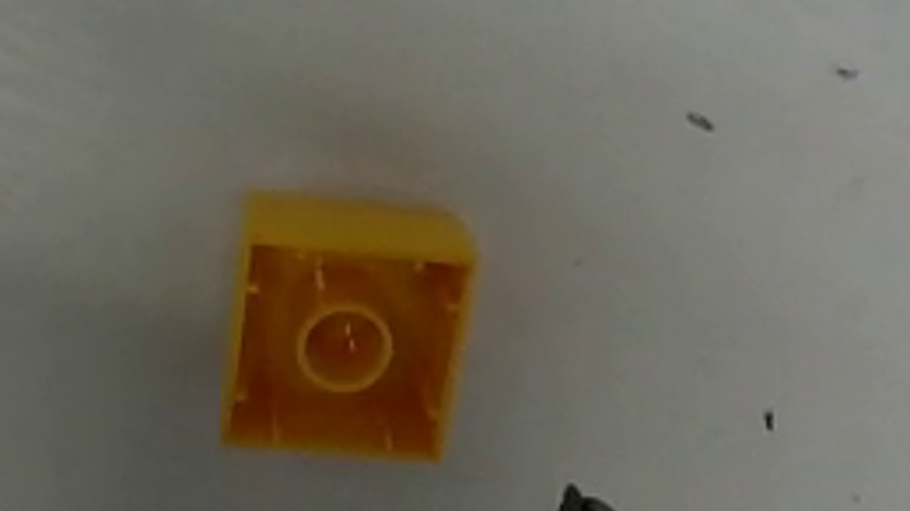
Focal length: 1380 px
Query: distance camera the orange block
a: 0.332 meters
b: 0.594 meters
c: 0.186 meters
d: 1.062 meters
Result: c
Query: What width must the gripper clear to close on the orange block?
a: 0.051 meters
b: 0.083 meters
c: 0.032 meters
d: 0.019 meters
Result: c
